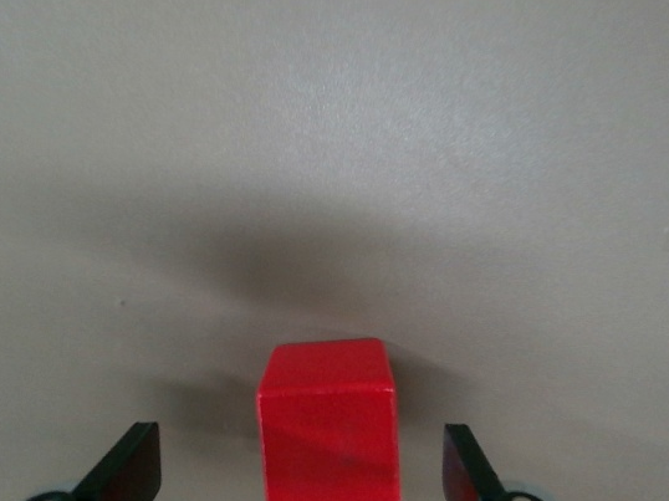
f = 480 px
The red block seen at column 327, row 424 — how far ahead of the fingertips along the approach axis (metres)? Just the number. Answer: 0.007
